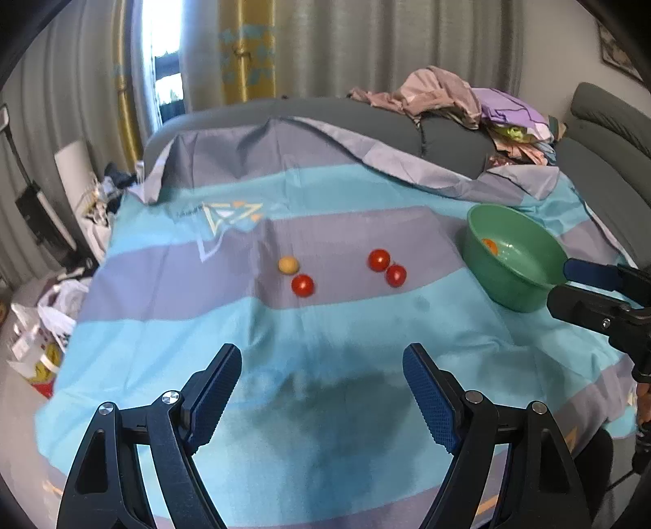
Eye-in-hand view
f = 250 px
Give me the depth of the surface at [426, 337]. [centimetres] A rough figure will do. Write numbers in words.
Twenty-six centimetres.

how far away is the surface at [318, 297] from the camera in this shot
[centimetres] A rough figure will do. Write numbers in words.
Thirty-one centimetres.

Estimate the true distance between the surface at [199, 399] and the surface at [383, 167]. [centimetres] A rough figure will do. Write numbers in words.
Fifty-nine centimetres.

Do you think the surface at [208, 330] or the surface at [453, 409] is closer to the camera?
The surface at [453, 409].

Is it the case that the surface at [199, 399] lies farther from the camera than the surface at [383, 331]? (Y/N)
N.

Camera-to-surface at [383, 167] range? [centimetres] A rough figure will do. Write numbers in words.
Fifty-four centimetres.

